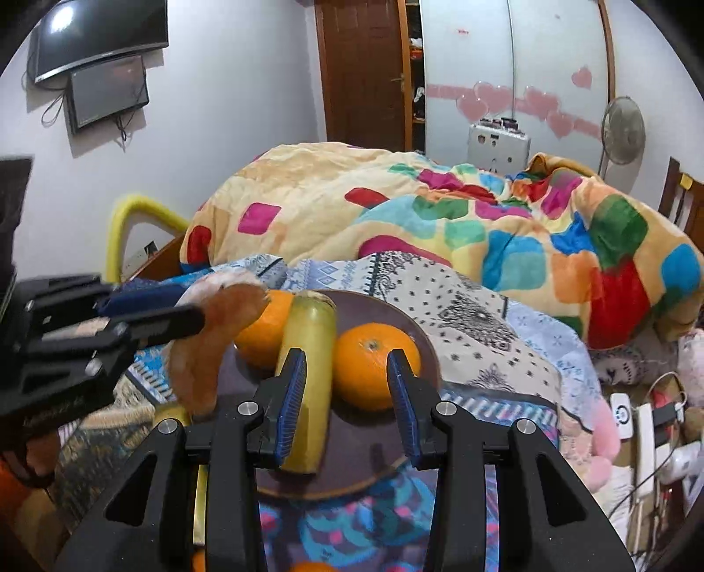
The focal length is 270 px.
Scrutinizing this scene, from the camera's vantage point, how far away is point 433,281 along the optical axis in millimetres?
351

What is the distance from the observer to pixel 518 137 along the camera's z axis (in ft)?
3.514

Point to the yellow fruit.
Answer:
[312,378]

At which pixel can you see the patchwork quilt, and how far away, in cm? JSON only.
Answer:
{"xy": [505, 229], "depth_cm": 42.6}

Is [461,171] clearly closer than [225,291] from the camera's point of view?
No

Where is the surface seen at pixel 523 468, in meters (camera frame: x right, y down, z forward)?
(0.046, 0.046, 0.047)

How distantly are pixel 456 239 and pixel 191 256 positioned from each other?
626mm

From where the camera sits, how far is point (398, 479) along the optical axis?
142mm

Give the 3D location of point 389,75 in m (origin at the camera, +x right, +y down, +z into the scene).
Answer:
(0.402, -1.901, 1.800)

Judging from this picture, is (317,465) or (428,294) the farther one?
(428,294)

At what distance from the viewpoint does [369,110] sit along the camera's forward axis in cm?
210.1

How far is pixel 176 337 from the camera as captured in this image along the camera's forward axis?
11.5cm

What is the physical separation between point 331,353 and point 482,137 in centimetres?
157.4

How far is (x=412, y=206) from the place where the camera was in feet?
1.650

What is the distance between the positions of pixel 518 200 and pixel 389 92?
1930 mm

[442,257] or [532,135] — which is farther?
[532,135]

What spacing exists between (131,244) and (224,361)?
1213 millimetres

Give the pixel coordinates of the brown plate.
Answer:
(413,334)

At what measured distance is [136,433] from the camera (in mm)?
163

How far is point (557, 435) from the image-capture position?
13.8 centimetres
